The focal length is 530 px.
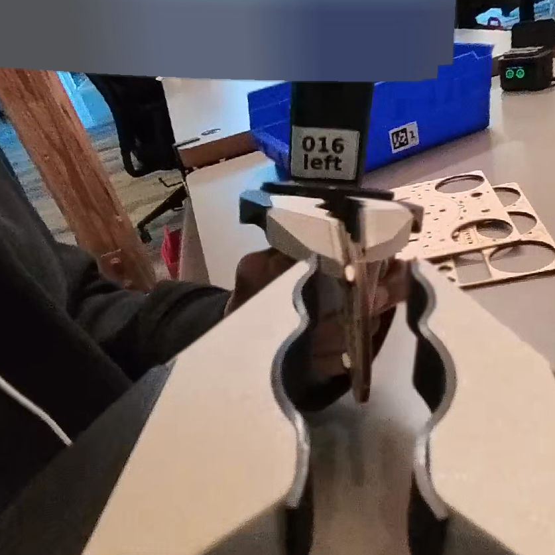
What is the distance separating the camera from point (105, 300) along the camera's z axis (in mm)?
417

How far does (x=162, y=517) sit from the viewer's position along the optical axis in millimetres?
70

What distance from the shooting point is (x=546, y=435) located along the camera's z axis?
2.89 inches

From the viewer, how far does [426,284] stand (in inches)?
4.54

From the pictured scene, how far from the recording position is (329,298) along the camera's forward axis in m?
0.257

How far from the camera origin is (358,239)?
7.18 inches

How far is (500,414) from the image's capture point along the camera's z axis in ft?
0.256

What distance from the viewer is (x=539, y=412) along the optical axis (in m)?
0.077

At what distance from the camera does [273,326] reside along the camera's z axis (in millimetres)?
105
